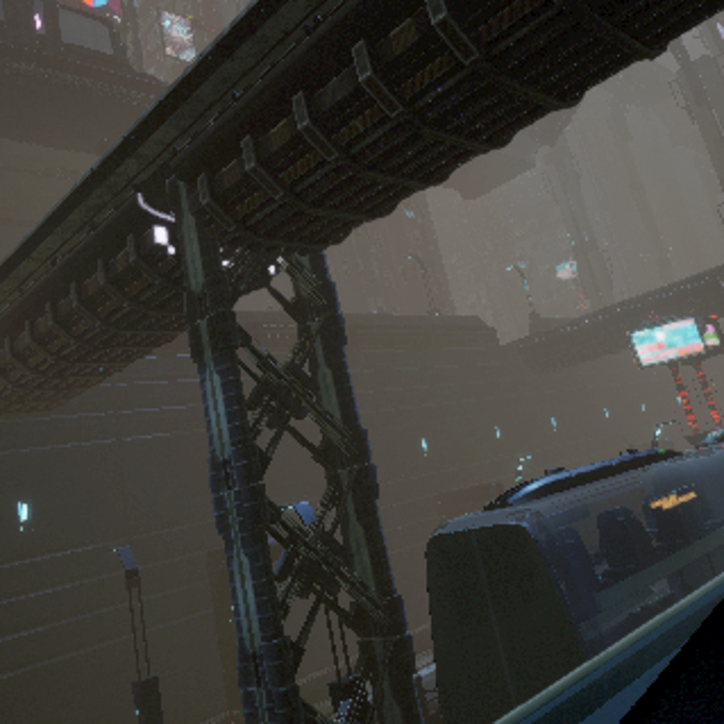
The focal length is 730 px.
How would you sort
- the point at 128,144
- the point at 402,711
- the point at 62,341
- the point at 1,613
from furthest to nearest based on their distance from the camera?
the point at 1,613
the point at 62,341
the point at 402,711
the point at 128,144

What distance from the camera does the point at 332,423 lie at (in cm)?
1384

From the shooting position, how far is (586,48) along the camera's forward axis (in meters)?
8.73

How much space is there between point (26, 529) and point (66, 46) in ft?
61.0

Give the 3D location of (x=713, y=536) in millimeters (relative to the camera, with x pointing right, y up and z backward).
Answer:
(6288, -3018, -13323)

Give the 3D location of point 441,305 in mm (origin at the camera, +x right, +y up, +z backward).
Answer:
(6070, 4610, -54873)

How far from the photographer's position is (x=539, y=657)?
32.8ft

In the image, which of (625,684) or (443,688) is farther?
(625,684)

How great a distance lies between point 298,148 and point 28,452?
16.3m

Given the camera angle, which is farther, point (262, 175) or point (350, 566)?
point (350, 566)

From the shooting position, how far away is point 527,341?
43191 mm

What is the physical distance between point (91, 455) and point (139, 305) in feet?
35.3

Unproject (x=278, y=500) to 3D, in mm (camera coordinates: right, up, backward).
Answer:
(-3194, -5095, -28876)

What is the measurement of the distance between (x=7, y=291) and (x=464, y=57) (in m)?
13.9

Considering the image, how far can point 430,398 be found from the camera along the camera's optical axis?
1427 inches

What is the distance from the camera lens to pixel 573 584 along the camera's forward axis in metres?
11.1

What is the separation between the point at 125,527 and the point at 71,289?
11.2 meters

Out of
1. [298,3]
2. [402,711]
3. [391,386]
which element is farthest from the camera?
[391,386]

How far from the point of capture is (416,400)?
35520mm

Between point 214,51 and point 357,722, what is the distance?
10.8 m

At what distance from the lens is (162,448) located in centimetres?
2591

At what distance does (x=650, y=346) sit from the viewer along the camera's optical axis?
28030 mm

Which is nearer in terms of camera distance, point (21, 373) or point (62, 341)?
point (62, 341)
